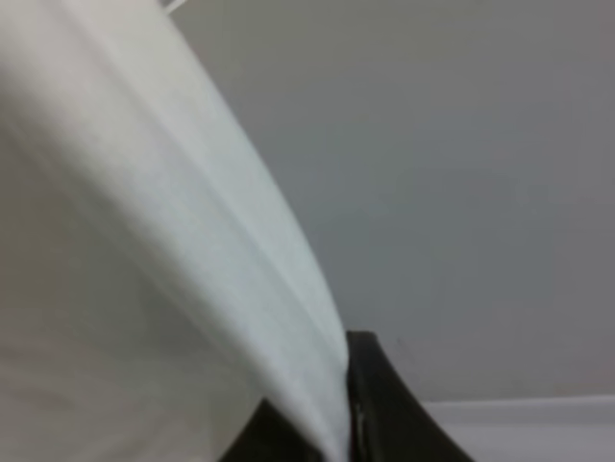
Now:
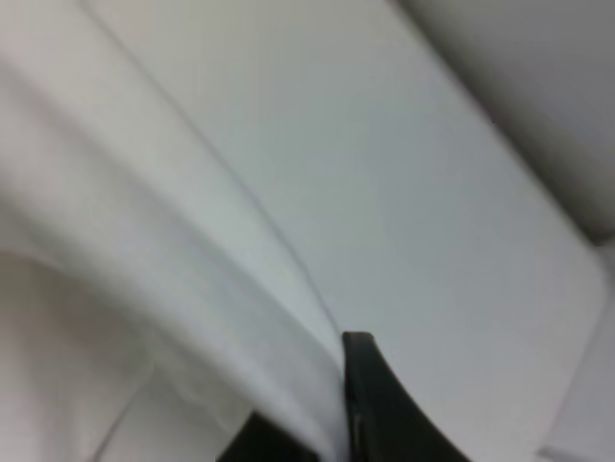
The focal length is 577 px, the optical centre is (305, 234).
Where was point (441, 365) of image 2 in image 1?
out of view
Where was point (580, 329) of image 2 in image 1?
out of view
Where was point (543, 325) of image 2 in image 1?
out of view
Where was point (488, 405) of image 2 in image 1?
out of view
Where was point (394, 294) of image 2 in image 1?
out of view
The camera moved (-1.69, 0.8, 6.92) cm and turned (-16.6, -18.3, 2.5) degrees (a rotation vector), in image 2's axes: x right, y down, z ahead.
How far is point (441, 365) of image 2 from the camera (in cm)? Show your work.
Match in image 1: out of view, so can't triangulate
Depth ≈ 40.9 cm
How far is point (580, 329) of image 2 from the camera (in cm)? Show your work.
Match in image 1: out of view, so can't triangulate
Depth ≈ 49.4 cm
